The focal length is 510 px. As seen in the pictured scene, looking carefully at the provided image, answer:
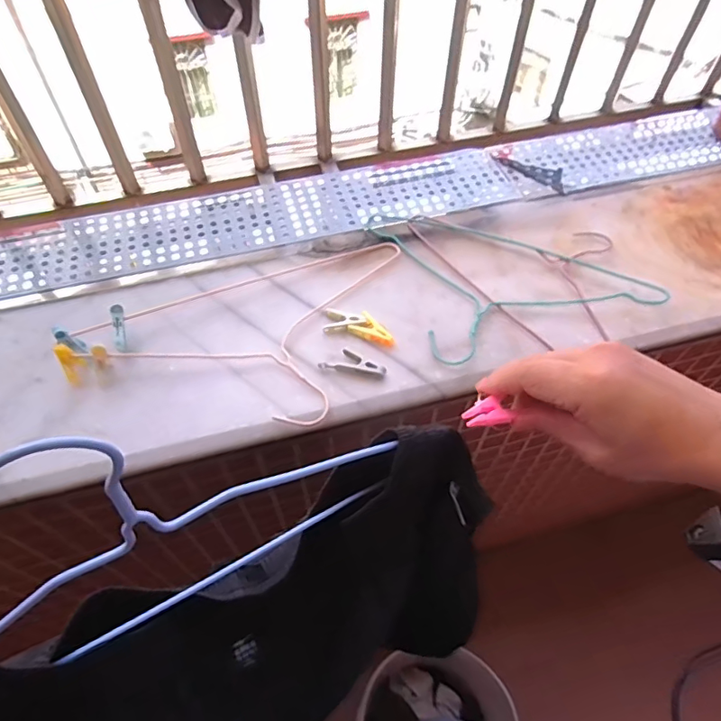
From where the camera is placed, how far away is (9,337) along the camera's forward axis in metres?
0.659

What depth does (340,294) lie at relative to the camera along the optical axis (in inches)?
27.19

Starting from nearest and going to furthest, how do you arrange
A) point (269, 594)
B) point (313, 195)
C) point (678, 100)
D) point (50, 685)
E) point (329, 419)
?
point (50, 685) < point (269, 594) < point (329, 419) < point (313, 195) < point (678, 100)

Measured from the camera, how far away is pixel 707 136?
96.1cm

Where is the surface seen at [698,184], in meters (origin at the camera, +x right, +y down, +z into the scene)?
(0.563, -0.294, 0.875)

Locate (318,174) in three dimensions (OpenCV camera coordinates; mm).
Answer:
(-72, -317, 873)

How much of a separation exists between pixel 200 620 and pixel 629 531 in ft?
3.847

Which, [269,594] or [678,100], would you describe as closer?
[269,594]

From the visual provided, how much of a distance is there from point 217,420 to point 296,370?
107mm

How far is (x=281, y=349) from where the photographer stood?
24.85 inches

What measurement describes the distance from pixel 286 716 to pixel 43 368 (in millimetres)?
492

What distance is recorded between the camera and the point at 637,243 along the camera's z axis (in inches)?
30.46

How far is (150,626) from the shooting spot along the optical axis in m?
0.338

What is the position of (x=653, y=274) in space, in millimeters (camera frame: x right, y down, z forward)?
(412, -121, 733)

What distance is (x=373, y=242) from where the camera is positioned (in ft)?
2.493

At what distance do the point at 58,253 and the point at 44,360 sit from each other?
20.1 centimetres

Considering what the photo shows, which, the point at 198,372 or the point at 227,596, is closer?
the point at 227,596

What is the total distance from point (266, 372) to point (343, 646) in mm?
308

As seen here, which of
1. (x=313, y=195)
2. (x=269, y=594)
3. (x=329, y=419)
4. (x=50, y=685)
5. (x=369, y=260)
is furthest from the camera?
(x=313, y=195)

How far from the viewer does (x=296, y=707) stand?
427mm

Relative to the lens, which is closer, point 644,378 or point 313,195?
point 644,378

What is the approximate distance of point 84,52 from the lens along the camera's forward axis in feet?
2.228

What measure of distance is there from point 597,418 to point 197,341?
49.1cm
